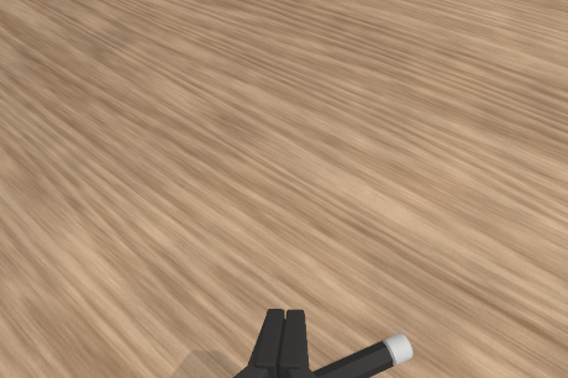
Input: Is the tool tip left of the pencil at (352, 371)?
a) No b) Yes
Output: b
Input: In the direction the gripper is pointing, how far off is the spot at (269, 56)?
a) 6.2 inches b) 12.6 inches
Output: a
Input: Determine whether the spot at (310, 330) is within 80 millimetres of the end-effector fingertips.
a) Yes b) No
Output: a
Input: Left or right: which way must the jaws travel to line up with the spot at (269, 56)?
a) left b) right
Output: a
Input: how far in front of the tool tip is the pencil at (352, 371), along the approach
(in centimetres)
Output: 0.6 centimetres
